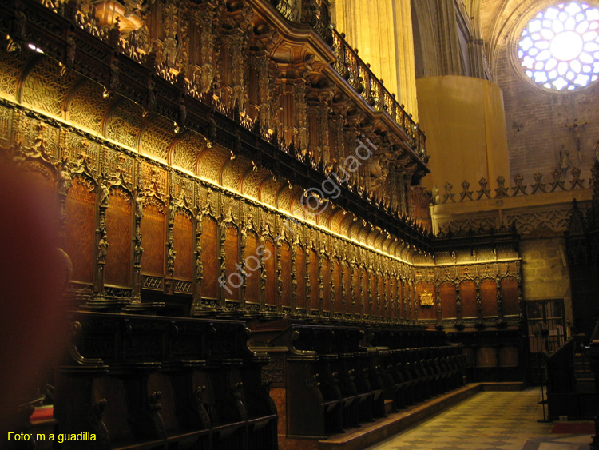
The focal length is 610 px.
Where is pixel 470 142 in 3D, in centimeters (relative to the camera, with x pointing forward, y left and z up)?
(2562, -719, 347)

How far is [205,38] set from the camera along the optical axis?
1014cm

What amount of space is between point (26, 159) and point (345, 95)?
10.3m

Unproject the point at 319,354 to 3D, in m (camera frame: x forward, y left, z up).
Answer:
(6.73, -0.22, -1.43)

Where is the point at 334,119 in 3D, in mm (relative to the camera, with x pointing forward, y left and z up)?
(15641, -894, 2713)

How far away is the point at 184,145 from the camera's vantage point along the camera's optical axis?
27.9 ft

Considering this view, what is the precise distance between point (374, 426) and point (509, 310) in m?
12.6

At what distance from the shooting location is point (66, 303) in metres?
3.80

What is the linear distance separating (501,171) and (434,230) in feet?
21.1

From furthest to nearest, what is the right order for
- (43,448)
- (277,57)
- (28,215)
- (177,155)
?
(277,57)
(177,155)
(28,215)
(43,448)

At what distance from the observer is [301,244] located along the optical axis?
39.8 feet

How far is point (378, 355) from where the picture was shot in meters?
8.30

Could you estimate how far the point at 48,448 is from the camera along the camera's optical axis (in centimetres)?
325

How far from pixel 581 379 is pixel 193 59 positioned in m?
8.48

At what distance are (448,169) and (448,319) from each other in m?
8.10

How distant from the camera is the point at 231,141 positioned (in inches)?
352

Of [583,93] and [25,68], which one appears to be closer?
[25,68]

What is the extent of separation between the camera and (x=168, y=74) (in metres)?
8.49

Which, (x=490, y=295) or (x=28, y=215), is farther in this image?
(x=490, y=295)

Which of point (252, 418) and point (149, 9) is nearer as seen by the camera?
point (252, 418)

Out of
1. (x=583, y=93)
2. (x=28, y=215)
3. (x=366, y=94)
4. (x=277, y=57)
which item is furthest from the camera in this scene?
(x=583, y=93)

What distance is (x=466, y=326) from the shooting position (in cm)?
1862

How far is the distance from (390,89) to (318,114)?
22.8ft
